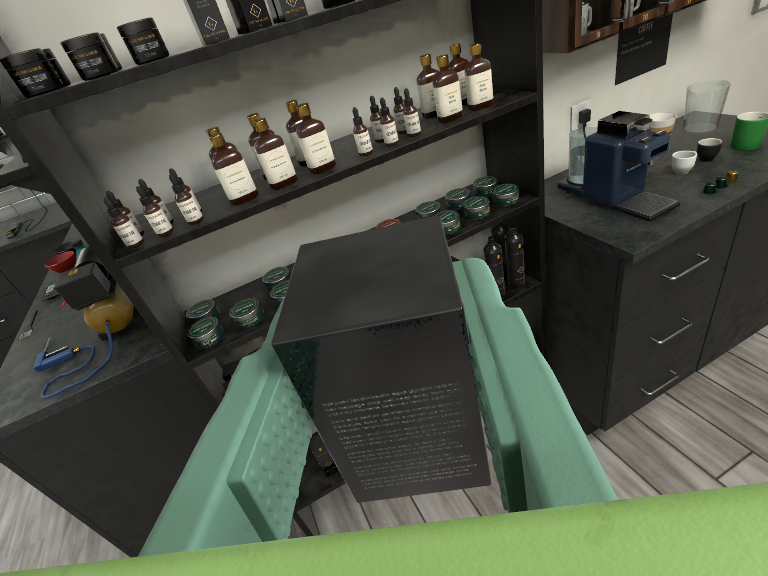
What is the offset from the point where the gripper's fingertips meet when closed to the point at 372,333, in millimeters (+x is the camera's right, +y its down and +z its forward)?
(-4, 9, -55)

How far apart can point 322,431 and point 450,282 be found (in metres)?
0.05

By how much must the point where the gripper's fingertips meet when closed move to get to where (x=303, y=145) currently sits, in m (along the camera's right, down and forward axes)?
(-0.170, -0.298, 0.732)

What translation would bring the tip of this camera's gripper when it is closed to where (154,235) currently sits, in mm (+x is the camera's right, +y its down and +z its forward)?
(-464, -106, 700)

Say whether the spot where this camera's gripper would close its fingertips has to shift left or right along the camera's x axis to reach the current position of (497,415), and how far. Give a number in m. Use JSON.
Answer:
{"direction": "right", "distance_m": 0.018}

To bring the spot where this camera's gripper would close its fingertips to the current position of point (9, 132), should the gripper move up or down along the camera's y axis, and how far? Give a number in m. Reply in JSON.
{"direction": "up", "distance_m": 0.239}

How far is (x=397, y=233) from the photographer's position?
0.12m

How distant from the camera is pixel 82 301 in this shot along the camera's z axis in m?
1.20

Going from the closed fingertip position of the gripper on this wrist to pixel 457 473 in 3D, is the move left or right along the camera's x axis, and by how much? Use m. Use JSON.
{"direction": "right", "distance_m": 0.020}

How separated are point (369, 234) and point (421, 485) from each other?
0.254ft

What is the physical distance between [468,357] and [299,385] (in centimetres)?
4.1

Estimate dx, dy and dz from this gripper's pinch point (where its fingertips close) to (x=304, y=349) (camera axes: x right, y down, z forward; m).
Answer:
(-0.019, 0.013, -0.053)

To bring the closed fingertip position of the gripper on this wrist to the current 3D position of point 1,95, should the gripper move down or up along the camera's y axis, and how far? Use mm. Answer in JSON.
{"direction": "up", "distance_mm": 295}

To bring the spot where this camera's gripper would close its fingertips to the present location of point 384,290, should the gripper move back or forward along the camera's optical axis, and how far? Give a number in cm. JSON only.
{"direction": "back", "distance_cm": 4.8}

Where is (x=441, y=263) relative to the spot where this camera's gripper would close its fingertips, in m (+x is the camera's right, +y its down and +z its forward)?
(0.012, -0.006, -0.044)

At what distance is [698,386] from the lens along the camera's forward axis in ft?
5.49

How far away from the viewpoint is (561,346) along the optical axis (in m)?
1.51

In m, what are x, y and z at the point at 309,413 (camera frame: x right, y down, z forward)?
(-0.019, 0.032, 0.107)

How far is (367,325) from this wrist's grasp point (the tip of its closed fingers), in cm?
5.7

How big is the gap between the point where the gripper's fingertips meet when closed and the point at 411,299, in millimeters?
53
